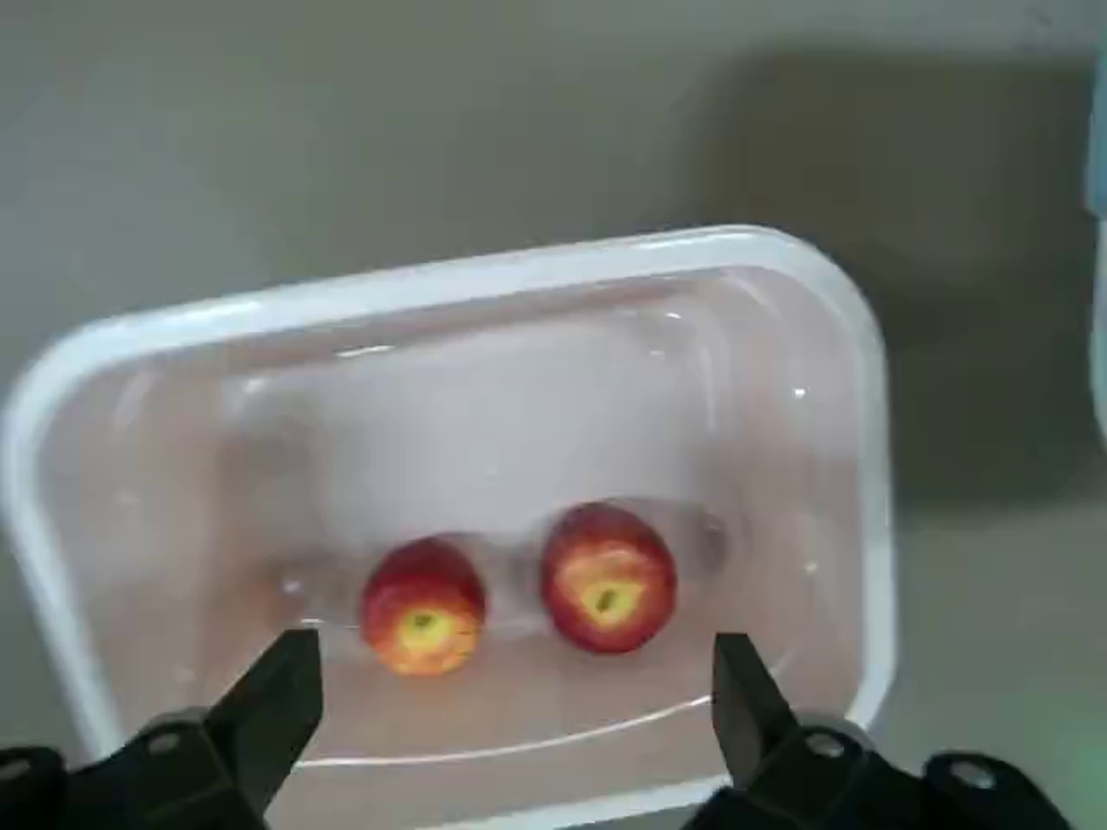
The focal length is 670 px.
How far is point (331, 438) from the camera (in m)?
0.382
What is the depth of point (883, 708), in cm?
45.1
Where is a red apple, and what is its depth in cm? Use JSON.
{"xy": [609, 571], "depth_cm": 35.5}
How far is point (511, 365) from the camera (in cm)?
38.2
